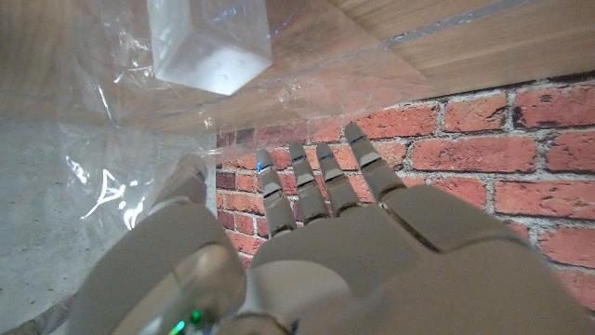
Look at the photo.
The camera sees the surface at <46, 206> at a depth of 519 mm.
